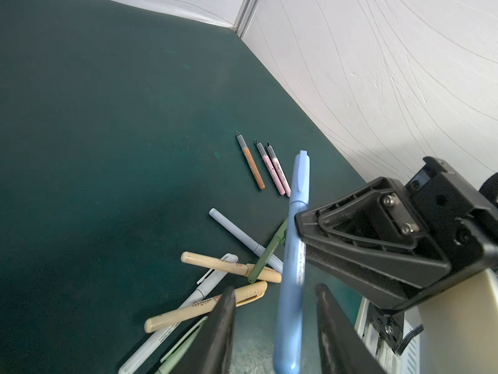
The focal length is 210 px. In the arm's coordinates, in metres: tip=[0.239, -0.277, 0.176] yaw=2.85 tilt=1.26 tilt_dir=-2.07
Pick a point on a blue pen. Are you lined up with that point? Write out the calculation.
Blue pen: pixel (289, 318)
Going straight down, the gripper lands at: (271, 301)
Error right in the picture: about 0.007 m
Error up in the picture: about -0.006 m
Picture right, in the arm's axes = (cos(yaw), sin(yaw)) = (cos(2.85), sin(2.85)) = (-0.958, 0.287)
Picture up, in the arm's axes = (-sin(yaw), cos(yaw)) = (-0.287, -0.958)
Move = error right * picture right + error up * picture up = 0.007 * (-0.958, 0.287) + (-0.006) * (-0.287, -0.958) = (-0.005, 0.008) m
Goal = tip + move = (0.239, -0.277) + (-0.005, 0.008) = (0.234, -0.269) m
Length of the move = sqrt((-0.005)^2 + 0.008^2) = 0.009 m
Lined up (within 0.02 m)? 0.009 < 0.02, so yes
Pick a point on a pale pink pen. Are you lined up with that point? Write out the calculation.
Pale pink pen: pixel (269, 147)
Going straight down, the gripper lands at: (271, 301)
Error right in the picture: about 0.090 m
Error up in the picture: about 0.312 m
Picture right, in the arm's axes = (cos(yaw), sin(yaw)) = (cos(2.85), sin(2.85)) = (-0.958, 0.287)
Picture up, in the arm's axes = (-sin(yaw), cos(yaw)) = (-0.287, -0.958)
Move = error right * picture right + error up * picture up = 0.090 * (-0.958, 0.287) + 0.312 * (-0.287, -0.958) = (-0.176, -0.273) m
Goal = tip + move = (0.239, -0.277) + (-0.176, -0.273) = (0.063, -0.550) m
Length of the move = sqrt((-0.176)^2 + (-0.273)^2) = 0.325 m
Lined up (within 0.02 m)? 0.325 >= 0.02, so no
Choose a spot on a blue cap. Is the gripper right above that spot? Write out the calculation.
Blue cap: pixel (300, 183)
Going straight down, the gripper lands at: (271, 301)
Error right in the picture: about 0.020 m
Error up in the picture: about 0.071 m
Picture right, in the arm's axes = (cos(yaw), sin(yaw)) = (cos(2.85), sin(2.85)) = (-0.958, 0.287)
Picture up, in the arm's axes = (-sin(yaw), cos(yaw)) = (-0.287, -0.958)
Move = error right * picture right + error up * picture up = 0.020 * (-0.958, 0.287) + 0.071 * (-0.287, -0.958) = (-0.040, -0.062) m
Goal = tip + move = (0.239, -0.277) + (-0.040, -0.062) = (0.199, -0.339) m
Length of the move = sqrt((-0.040)^2 + (-0.062)^2) = 0.074 m
Lined up (within 0.02 m)? 0.074 >= 0.02, so no
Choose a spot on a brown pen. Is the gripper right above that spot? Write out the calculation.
Brown pen: pixel (240, 138)
Going straight down, the gripper lands at: (271, 301)
Error right in the picture: about 0.026 m (measured parallel to the ground, though from here the point appears left of the landing spot)
Error up in the picture: about 0.299 m
Picture right, in the arm's axes = (cos(yaw), sin(yaw)) = (cos(2.85), sin(2.85)) = (-0.958, 0.287)
Picture up, in the arm's axes = (-sin(yaw), cos(yaw)) = (-0.287, -0.958)
Move = error right * picture right + error up * picture up = 0.026 * (-0.958, 0.287) + 0.299 * (-0.287, -0.958) = (-0.111, -0.279) m
Goal = tip + move = (0.239, -0.277) + (-0.111, -0.279) = (0.128, -0.556) m
Length of the move = sqrt((-0.111)^2 + (-0.279)^2) = 0.300 m
Lined up (within 0.02 m)? 0.300 >= 0.02, so no
